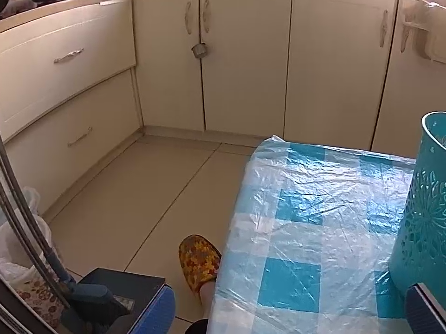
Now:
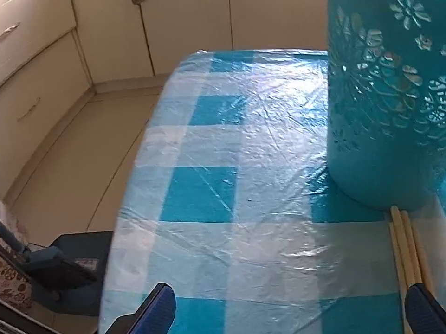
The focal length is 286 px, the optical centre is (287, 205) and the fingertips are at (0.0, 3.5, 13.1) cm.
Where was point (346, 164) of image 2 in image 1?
[409, 276]
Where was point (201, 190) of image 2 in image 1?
[291, 282]
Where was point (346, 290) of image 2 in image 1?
out of view
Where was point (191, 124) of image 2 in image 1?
[277, 217]
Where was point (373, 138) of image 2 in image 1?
[435, 264]
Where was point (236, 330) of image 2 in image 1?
out of view
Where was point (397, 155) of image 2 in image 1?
out of view
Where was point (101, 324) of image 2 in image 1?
out of view
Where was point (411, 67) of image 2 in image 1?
out of view
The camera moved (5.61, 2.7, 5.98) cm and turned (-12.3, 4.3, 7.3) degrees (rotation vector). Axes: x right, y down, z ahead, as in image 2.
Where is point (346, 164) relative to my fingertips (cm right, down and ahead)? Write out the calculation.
Same point in image 1: (409, 276)
Lens distortion: too large to triangulate
Depth by eye ~ 19.8 cm
Right of the camera = (x - centre x) * depth / focal length = (346 - 287) * 19.8 / 286 = 4.1 cm
Down from the camera = (y - centre y) * depth / focal length = (164 - 205) * 19.8 / 286 = -2.8 cm
Offset = (right, down, depth) - fingertips = (4.1, -2.8, 19.8) - (0.0, 3.5, 13.1) = (4.1, -6.3, 6.7) cm
Between the fingers? no
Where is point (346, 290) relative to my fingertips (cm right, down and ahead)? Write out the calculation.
Same point in image 1: out of view, so can't triangulate
Depth by eye ~ 16.9 cm
Right of the camera ~ 3.7 cm
Down from the camera ~ 5.3 cm
Offset = (right, down, depth) - fingertips = (3.7, 5.3, 16.9) - (0.0, 3.5, 13.1) = (3.7, 1.8, 3.8) cm
Between the fingers? no
